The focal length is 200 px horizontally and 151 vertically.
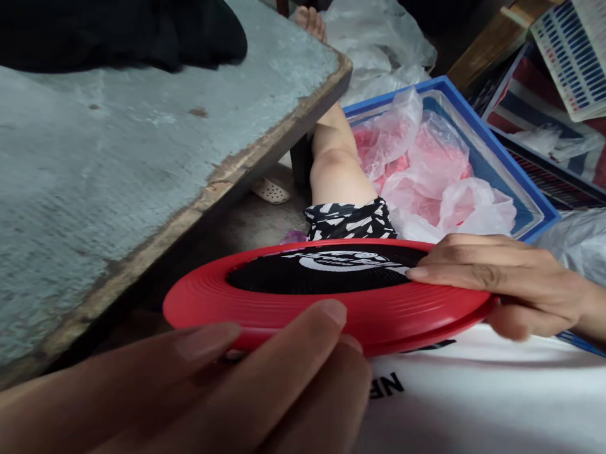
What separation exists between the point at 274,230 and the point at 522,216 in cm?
110.1

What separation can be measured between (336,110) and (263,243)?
71.9cm

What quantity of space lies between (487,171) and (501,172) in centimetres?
7.1

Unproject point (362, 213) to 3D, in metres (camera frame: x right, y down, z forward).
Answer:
(0.117, -0.036, 0.380)

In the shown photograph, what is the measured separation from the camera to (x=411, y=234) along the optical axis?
0.359m

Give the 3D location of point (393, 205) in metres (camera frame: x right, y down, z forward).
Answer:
(0.243, -0.079, 0.500)

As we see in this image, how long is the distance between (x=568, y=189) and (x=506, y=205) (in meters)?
0.670

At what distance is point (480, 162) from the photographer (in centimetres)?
66.4

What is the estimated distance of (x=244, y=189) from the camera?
331 millimetres

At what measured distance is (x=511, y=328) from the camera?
77mm

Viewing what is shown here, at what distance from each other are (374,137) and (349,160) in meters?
0.236

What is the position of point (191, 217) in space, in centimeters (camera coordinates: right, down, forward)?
(-12.8, -1.5, 28.0)

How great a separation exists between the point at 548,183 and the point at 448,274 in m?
1.194

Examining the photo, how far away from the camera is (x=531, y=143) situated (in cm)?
76.2

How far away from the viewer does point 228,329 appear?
0.131 metres

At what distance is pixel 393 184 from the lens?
1.576 feet

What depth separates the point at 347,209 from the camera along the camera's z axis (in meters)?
0.387

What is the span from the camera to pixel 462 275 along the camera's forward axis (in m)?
0.100
